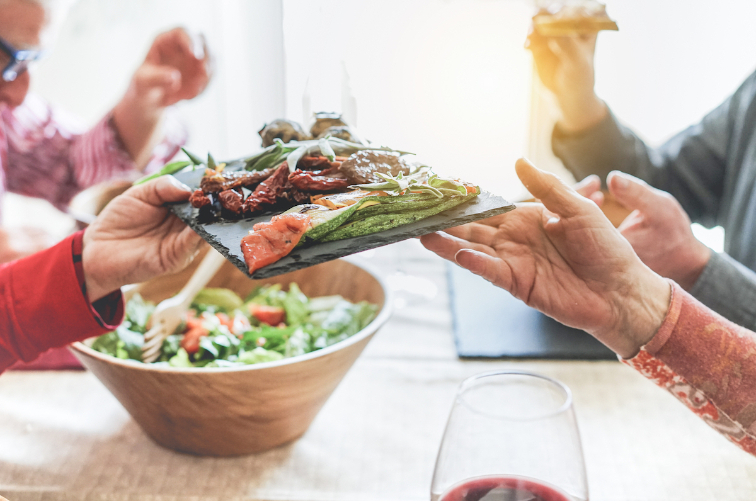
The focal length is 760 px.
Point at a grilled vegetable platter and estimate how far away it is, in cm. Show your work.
Location: (320, 201)
Opposite edges: (171, 207), (507, 201)
Size in pixels = √((507 − 171)² + (207 − 201)²) = 336 px
Actual size ≈ 24.9 cm
Distance = focal length × actual size / size in pixels = 760 × 24.9 / 336 = 56.3 cm
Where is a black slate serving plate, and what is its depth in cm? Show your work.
Location: (328, 249)
Opposite edges: (174, 213), (513, 207)
Size in pixels = √((513 − 174)² + (213 − 207)²) = 339 px
Actual size ≈ 24.1 cm
Distance = focal length × actual size / size in pixels = 760 × 24.1 / 339 = 54.0 cm
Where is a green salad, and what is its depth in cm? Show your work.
Location: (241, 328)
Opposite edges: (94, 342), (375, 315)
Size in pixels = √((375 − 94)² + (342 − 315)²) = 282 px
Actual size ≈ 28.1 cm
Distance = focal length × actual size / size in pixels = 760 × 28.1 / 282 = 75.7 cm
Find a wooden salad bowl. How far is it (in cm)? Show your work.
Location: (242, 388)
Opposite edges: (131, 413), (389, 313)
Size in pixels = √((389 − 131)² + (413 − 313)²) = 277 px
Actual size ≈ 23.4 cm
Distance = focal length × actual size / size in pixels = 760 × 23.4 / 277 = 64.2 cm
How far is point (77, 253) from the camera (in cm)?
68.9
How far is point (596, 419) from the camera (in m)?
0.721
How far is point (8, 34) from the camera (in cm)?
100.8
